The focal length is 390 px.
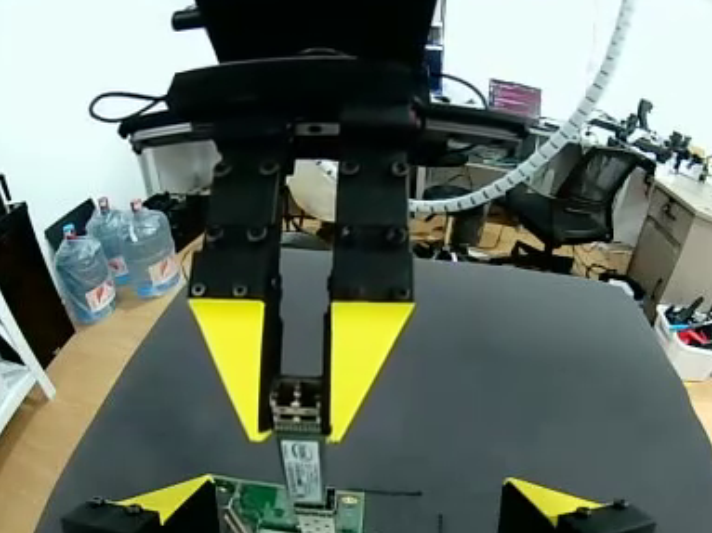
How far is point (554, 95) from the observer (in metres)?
2.345

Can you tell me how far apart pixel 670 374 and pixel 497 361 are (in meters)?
0.258

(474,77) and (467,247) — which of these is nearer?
(467,247)

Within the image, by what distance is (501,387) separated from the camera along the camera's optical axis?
0.366 metres

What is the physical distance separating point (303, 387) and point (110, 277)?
6.648 ft

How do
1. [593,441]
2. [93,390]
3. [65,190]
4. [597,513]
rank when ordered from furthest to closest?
[65,190] > [93,390] > [593,441] > [597,513]

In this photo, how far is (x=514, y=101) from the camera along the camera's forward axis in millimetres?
2222

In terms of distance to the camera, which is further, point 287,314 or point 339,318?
point 287,314

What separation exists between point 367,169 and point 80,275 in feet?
6.224

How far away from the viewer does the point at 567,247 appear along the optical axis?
231.9 centimetres

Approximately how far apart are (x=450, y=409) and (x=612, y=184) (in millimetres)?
1761

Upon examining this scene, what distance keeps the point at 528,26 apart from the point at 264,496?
3.001 m

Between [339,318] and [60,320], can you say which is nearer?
[339,318]

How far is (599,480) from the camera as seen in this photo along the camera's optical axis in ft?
0.861

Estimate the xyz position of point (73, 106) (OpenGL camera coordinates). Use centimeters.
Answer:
(-160.2, 102.6, -170.4)

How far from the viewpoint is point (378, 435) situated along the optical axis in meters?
0.318

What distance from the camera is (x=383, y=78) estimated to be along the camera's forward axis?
0.384ft

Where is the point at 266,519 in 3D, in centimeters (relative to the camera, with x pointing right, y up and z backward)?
(-4.0, -11.0, -14.3)

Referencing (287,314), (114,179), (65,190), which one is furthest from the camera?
(114,179)

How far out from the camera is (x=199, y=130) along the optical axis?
127 mm

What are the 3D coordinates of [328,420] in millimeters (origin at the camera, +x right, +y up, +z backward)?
(-8, -45, -107)

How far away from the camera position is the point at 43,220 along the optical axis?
1.647m

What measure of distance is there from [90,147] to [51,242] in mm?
625
